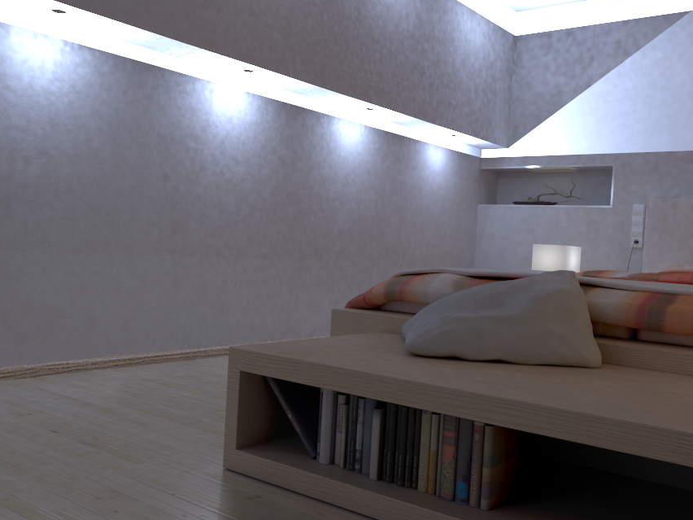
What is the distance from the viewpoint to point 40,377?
9.23 feet

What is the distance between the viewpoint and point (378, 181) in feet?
14.7

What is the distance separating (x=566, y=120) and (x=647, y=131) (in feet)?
1.88

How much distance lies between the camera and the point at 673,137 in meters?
4.61

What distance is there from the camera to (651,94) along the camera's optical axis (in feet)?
15.4

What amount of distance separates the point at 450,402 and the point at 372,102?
9.45ft

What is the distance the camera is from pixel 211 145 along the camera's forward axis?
11.3 ft

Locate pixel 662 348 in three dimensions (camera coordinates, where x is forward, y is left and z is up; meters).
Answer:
(1.79, -0.80, -0.22)

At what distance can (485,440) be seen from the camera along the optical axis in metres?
1.44

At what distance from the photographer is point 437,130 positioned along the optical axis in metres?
4.76

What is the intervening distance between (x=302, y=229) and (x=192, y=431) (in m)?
1.96

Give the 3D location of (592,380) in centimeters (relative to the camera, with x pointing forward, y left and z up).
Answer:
(157, -54, -27)

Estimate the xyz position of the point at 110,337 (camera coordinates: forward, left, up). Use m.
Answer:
(3.08, 1.00, -0.33)

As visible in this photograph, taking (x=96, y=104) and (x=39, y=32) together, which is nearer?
(x=39, y=32)

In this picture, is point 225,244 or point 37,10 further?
point 225,244

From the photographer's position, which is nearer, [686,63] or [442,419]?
[442,419]

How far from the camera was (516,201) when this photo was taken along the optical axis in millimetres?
5372

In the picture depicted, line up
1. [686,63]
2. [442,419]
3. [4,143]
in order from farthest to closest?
[686,63] → [4,143] → [442,419]

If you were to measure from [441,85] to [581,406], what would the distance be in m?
3.57

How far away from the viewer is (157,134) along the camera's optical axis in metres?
3.21

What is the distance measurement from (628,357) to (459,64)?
3.30 metres

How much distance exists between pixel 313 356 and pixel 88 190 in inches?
65.8

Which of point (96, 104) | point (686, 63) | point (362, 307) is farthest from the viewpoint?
point (686, 63)
